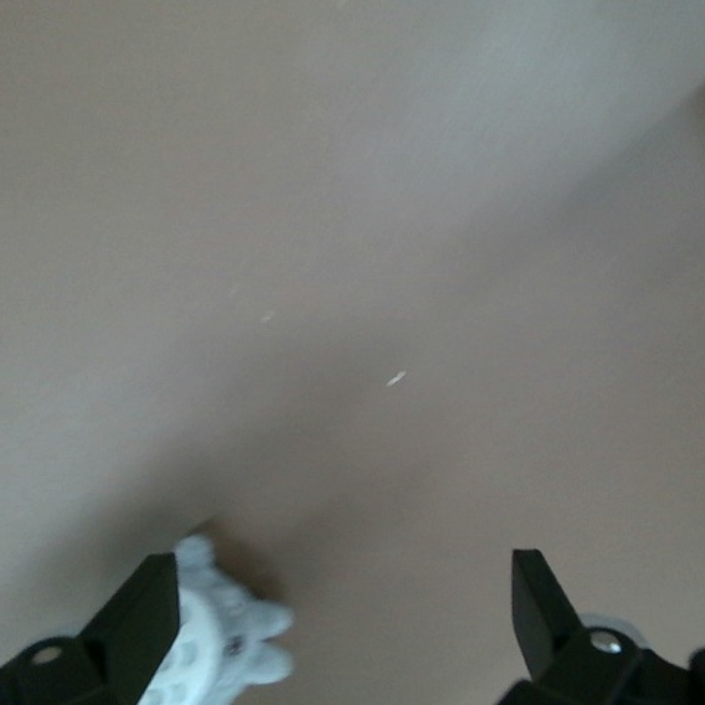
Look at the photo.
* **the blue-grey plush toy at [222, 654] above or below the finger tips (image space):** below
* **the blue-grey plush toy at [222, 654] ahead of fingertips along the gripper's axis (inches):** 5.5
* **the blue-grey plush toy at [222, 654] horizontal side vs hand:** left
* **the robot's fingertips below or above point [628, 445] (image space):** below
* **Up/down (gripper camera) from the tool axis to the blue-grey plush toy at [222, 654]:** down
